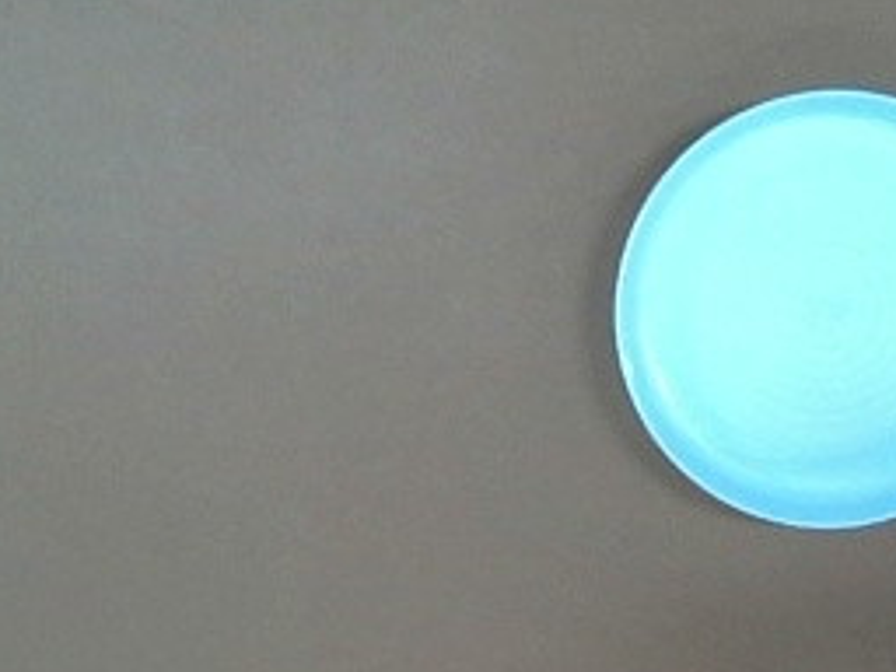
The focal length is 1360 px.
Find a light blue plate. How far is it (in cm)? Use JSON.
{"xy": [834, 267], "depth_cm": 58.7}
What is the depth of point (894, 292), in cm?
58.8
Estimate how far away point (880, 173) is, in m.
0.58
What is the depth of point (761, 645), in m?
0.62
